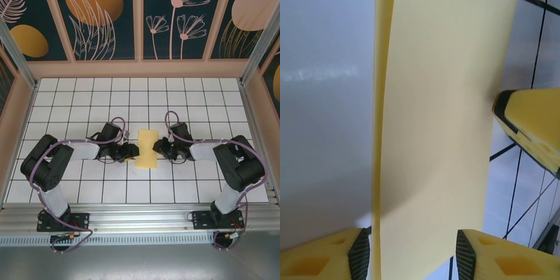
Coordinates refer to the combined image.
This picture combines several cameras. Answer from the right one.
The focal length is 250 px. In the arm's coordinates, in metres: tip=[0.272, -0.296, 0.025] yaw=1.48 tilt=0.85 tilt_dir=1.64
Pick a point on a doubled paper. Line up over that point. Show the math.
Doubled paper: pixel (441, 124)
Where the gripper would land: (384, 222)
Error right in the picture ≈ 0.037 m
Error up in the picture ≈ 0.036 m
Picture right, in the arm's axes = (cos(yaw), sin(yaw)) = (cos(1.48), sin(1.48)) = (0.091, 0.996)
Picture up, in the arm's axes = (-sin(yaw), cos(yaw)) = (-0.996, 0.091)
Move = error right × picture right + error up × picture up = 0.037 × (0.091, 0.996) + 0.036 × (-0.996, 0.091) = (-0.032, 0.040) m
New position = tip + move = (0.272, -0.296) + (-0.032, 0.040) = (0.240, -0.256) m
Length of the move = √((-0.032)² + 0.040²) = 0.051 m
Lined up before moving (within 0.02 m)? 0.051 ≥ 0.02, so no
